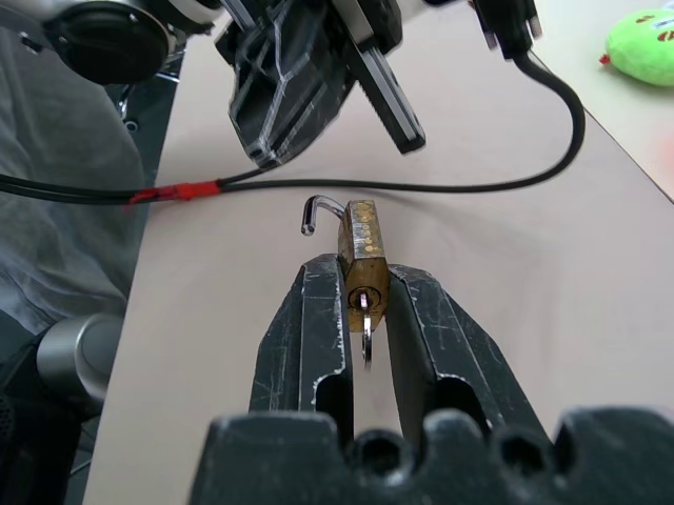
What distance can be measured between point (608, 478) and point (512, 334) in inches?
7.90

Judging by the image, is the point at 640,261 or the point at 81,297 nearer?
the point at 640,261

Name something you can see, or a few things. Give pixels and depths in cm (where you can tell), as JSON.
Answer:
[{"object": "padlock", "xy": [362, 259], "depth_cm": 9.1}, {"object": "shackle", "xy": [321, 209]}, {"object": "key", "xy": [364, 327], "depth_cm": 9.4}]

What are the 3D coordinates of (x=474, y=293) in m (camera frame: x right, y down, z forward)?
(0.086, 0.026, 0.252)

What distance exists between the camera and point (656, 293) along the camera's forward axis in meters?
0.247

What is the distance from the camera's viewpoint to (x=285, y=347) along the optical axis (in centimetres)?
6.7

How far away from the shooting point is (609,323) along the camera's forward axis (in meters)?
0.236

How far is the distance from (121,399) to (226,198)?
15.9 centimetres

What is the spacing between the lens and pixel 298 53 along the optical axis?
0.109 metres

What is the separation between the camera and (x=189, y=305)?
26.3 centimetres

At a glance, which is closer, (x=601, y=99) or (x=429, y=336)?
(x=429, y=336)

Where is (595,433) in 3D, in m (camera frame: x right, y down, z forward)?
(0.033, 0.023, 0.052)

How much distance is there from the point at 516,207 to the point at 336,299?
25.9 cm

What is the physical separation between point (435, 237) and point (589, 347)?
109 millimetres

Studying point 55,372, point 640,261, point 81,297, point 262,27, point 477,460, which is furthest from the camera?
point 81,297

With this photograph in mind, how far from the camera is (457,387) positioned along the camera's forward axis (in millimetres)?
63

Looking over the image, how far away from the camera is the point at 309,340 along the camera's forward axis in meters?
0.067

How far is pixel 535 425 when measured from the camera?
62 mm
